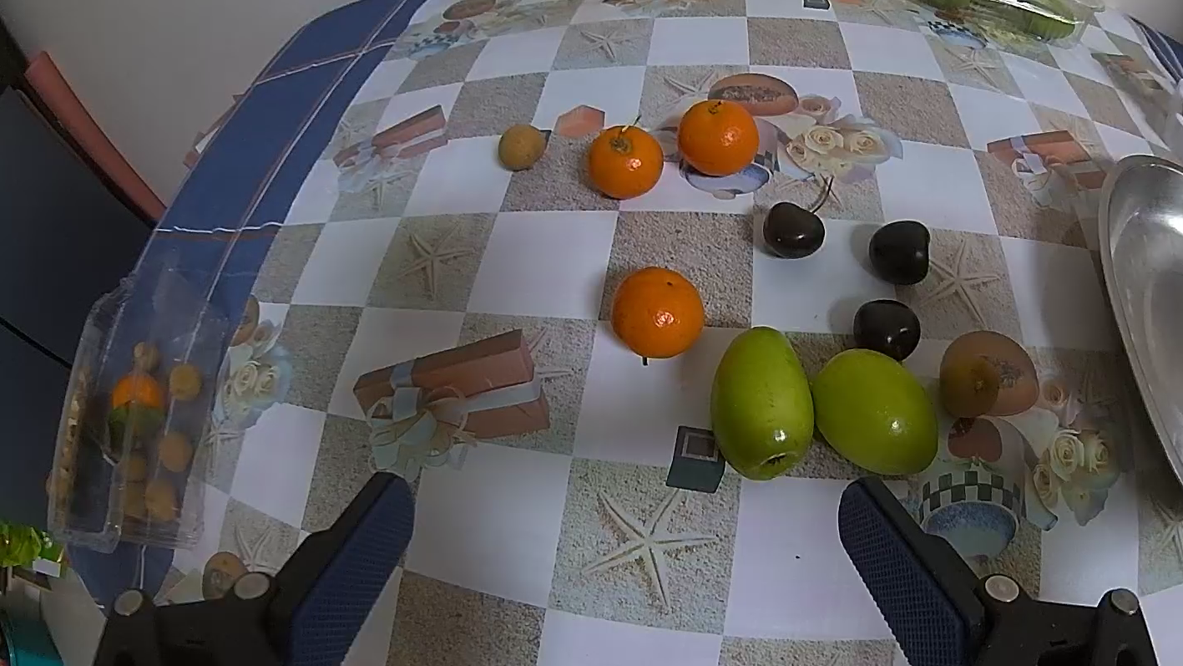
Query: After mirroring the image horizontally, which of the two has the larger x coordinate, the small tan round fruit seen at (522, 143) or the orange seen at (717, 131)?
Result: the small tan round fruit
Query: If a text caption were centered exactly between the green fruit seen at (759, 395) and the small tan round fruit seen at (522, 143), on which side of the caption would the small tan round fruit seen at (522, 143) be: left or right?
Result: left
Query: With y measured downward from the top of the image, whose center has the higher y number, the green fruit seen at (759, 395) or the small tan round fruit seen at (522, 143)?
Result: the green fruit
